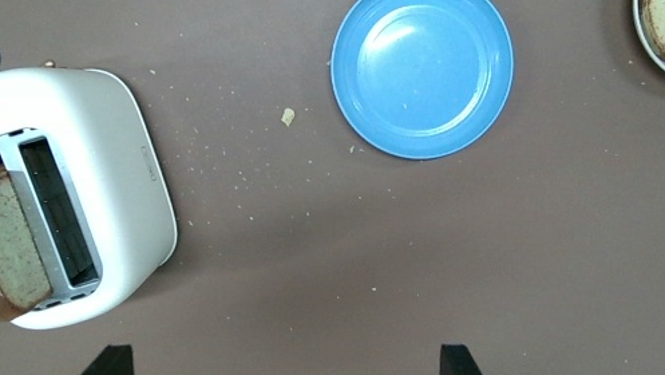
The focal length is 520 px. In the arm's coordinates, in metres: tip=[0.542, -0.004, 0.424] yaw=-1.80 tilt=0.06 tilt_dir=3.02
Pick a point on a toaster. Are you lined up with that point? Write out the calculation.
Toaster: at (66, 130)
Where the gripper would land: (309, 157)
Gap right in the picture ≈ -0.196 m
Gap up in the picture ≈ 0.051 m
Picture right, in the arm's axes = (cos(yaw), sin(yaw)) = (cos(-1.80), sin(-1.80)) = (-0.227, -0.974)
Picture up, in the arm's axes = (-sin(yaw), cos(yaw)) = (0.974, -0.227)
Move = gap right × picture right + gap up × picture up = -0.196 × (-0.227, -0.974) + 0.051 × (0.974, -0.227) = (0.094, 0.179) m
Goal = tip + move = (0.542, -0.004) + (0.094, 0.179) = (0.636, 0.175) m
Length of the move = √(0.094² + 0.179²) = 0.202 m
Lined up (within 0.02 m)? 0.202 ≥ 0.02, so no
